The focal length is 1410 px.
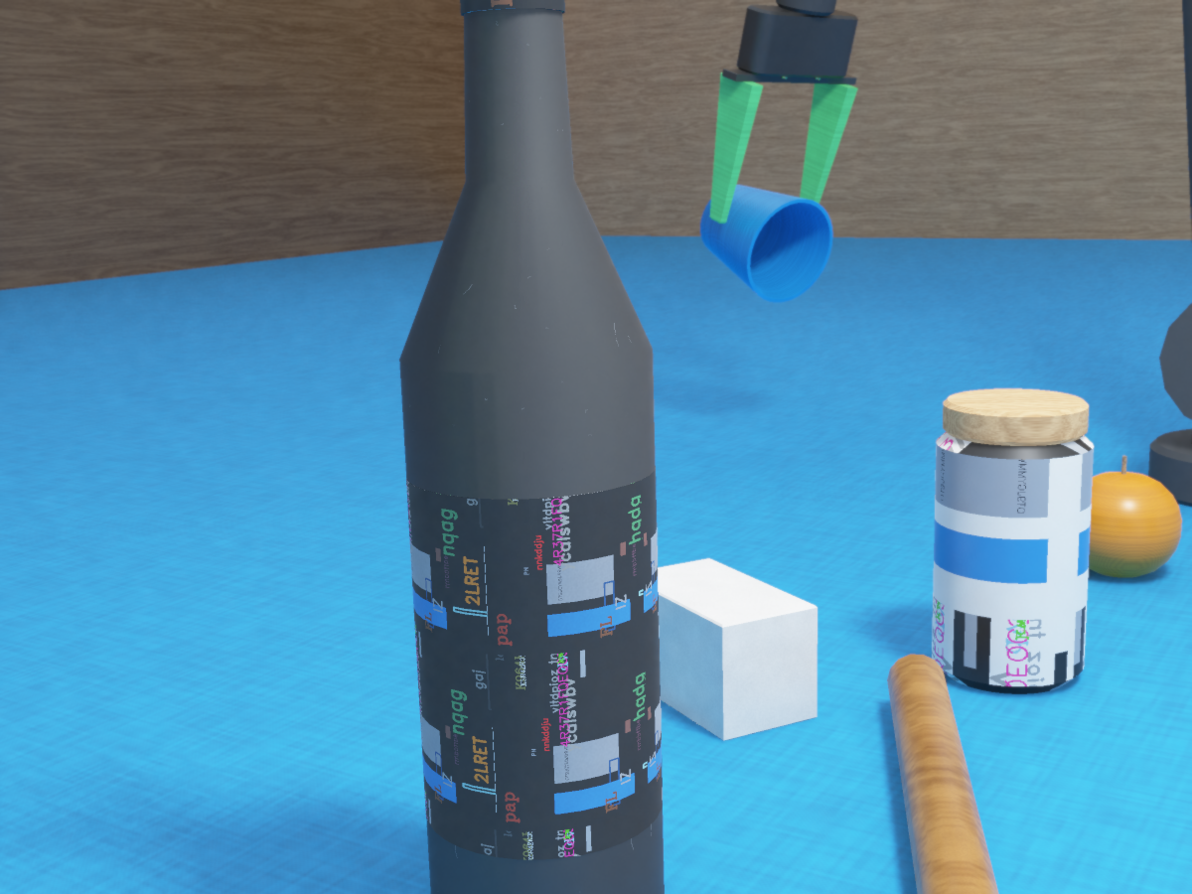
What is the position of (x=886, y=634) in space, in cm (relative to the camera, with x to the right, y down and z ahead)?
(14.8, 9.5, 71.9)

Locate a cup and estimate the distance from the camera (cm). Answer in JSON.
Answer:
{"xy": [777, 245], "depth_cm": 119.2}

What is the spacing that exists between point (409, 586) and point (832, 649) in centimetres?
25.7

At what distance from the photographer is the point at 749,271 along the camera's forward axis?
1.120 meters

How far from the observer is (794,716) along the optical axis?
2.001 ft

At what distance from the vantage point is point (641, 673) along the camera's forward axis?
1.394ft

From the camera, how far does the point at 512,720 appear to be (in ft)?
1.346

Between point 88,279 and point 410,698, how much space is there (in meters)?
2.668

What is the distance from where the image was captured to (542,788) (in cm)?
41.4

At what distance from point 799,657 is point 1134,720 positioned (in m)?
0.146

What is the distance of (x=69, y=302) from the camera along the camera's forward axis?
8.505ft

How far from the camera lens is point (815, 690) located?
613 millimetres

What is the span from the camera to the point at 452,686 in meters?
0.417

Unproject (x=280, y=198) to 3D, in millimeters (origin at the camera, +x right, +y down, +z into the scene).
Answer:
(-788, -622, 3537)

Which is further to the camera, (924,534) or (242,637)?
(924,534)

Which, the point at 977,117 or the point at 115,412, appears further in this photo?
the point at 977,117

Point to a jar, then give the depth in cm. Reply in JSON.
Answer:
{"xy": [1011, 539], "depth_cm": 61.6}

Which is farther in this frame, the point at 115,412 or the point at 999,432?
the point at 115,412

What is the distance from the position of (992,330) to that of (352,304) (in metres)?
1.093
